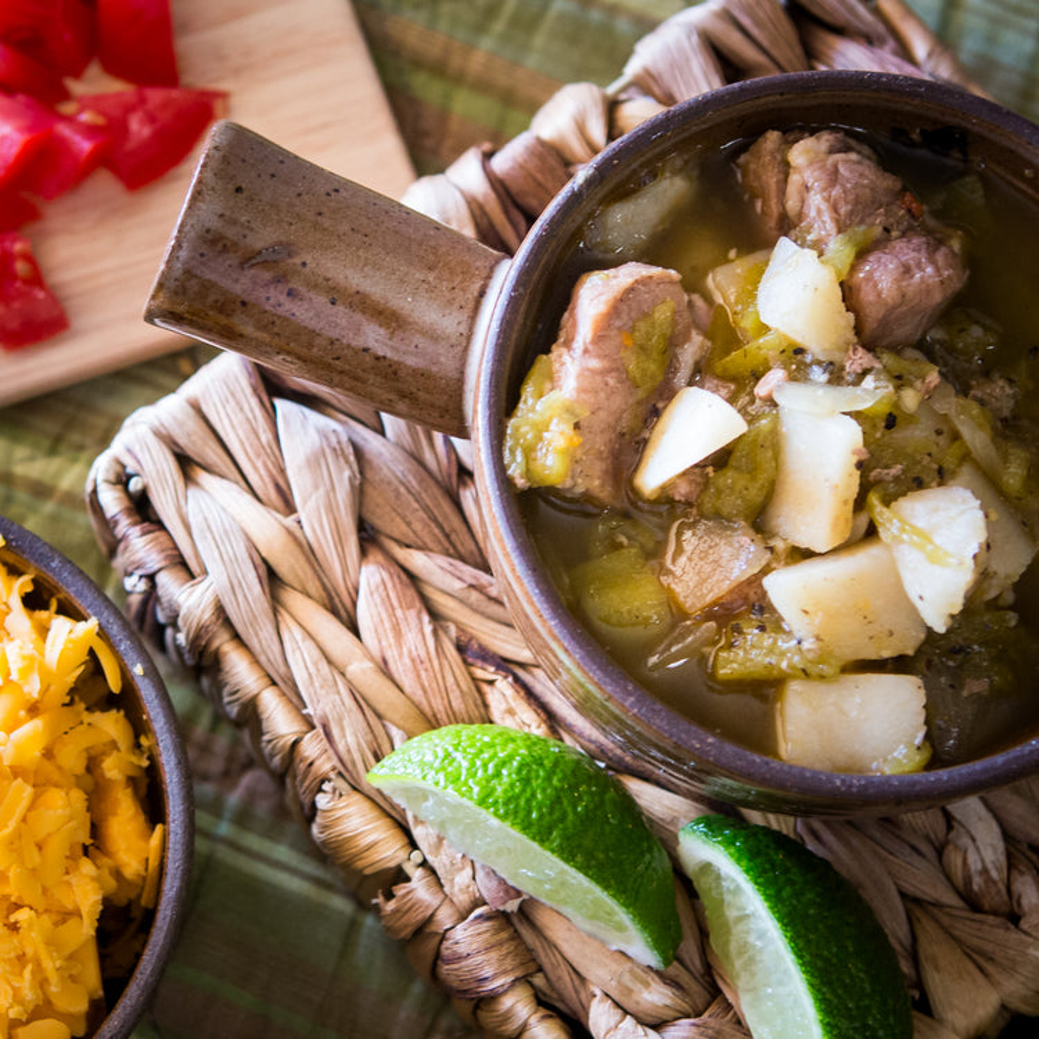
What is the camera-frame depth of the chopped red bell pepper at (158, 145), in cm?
63.7
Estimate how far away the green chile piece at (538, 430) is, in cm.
52.8
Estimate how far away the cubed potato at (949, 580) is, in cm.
52.8
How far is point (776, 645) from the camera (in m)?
0.54
